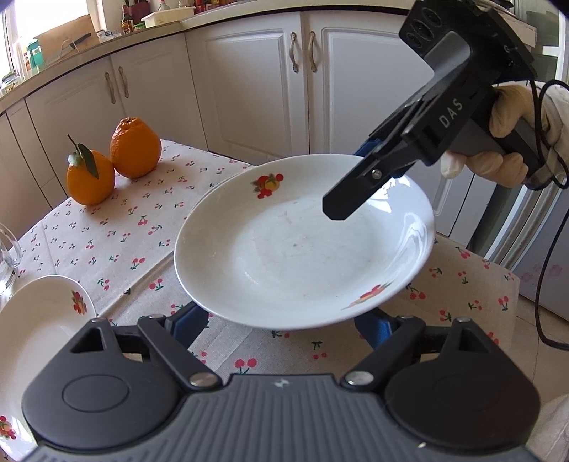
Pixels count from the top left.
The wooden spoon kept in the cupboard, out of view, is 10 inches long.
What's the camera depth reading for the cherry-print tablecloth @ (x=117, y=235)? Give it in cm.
26.5cm
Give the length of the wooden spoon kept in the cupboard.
The wooden spoon is 10 inches long.
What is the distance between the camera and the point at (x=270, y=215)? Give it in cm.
21.5cm
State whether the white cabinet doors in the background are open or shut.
They are shut.
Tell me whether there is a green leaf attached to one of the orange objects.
Yes, there is.
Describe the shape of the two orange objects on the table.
The two orange objects are roughly round.
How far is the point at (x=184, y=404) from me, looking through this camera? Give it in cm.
4.8cm
